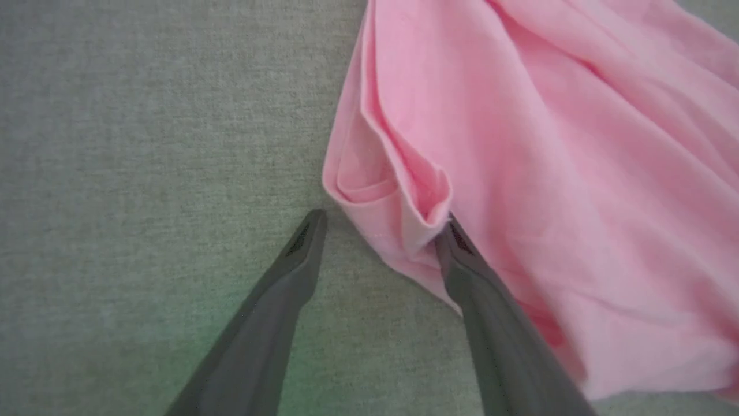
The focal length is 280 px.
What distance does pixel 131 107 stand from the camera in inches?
3.82

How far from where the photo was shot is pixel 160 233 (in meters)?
0.094

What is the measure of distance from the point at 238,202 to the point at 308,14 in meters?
0.077

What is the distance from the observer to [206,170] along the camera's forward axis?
0.321ft

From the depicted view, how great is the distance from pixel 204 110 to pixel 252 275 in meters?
0.061

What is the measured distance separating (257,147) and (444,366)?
105 mm

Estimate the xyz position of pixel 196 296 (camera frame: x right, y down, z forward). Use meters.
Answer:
(-0.057, 0.033, 0.093)

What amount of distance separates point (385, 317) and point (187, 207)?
0.079 m

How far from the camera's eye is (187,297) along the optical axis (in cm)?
9.3

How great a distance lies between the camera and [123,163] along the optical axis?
0.311ft

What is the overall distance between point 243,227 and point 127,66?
7.2 centimetres

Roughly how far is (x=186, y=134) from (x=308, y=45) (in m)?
0.055

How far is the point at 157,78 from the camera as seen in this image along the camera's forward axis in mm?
99

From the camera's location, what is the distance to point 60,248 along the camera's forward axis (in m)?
0.090

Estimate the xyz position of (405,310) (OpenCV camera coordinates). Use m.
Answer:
(0.014, 0.041, 0.102)

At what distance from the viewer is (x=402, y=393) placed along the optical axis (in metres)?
0.100

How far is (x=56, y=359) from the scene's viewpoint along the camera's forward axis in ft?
0.283

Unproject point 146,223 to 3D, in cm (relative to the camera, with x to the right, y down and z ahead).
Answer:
(-7.4, 0.9, 9.4)
